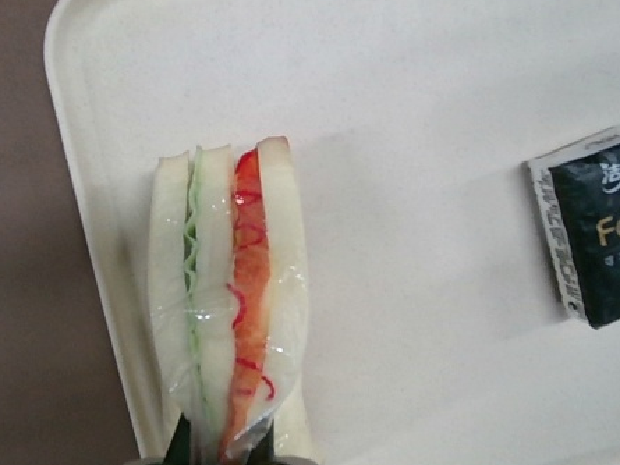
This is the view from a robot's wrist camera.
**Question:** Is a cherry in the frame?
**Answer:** nope

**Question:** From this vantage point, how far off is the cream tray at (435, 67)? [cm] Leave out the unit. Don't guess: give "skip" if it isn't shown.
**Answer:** 22.7

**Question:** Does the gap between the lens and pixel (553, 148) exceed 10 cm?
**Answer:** yep

